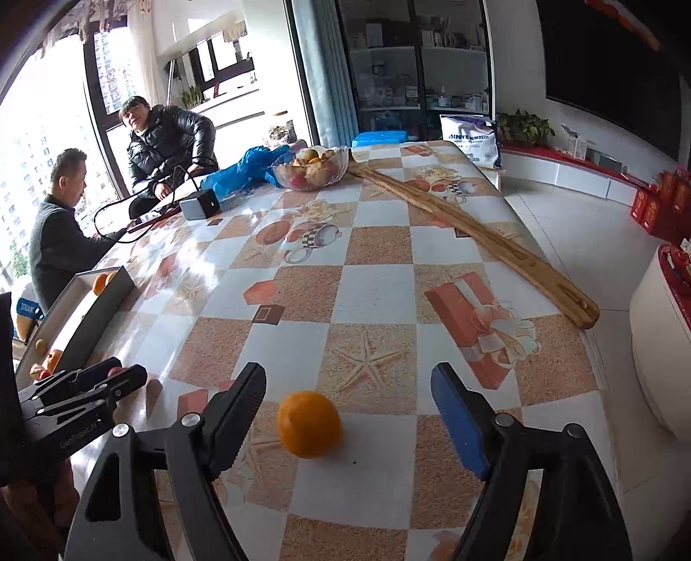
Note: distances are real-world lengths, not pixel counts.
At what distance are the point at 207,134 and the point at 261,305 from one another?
4.455 feet

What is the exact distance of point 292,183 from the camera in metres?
0.364

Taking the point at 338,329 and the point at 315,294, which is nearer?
the point at 338,329

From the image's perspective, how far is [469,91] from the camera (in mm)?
1239

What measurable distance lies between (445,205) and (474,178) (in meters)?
0.119

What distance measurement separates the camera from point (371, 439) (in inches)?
5.13

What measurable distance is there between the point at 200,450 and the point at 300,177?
1.210 feet

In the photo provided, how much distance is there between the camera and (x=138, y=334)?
0.213 m

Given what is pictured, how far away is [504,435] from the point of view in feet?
0.199

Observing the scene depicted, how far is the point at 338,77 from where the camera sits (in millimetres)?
1155

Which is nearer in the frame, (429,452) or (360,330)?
(429,452)

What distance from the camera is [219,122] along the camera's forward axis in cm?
141.1

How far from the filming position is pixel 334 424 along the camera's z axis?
0.396ft

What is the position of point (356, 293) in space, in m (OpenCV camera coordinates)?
(0.006, -0.001, 0.212)

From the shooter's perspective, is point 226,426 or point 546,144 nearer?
point 226,426

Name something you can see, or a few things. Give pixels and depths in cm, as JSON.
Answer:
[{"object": "round orange citrus fruit", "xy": [309, 423], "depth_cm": 11.5}]

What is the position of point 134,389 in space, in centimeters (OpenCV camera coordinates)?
(-16.9, 7.5, 15.0)

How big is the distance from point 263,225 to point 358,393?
0.253 m
